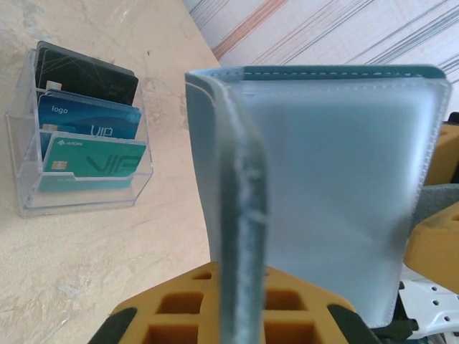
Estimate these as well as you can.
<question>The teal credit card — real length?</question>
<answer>8.4 cm</answer>
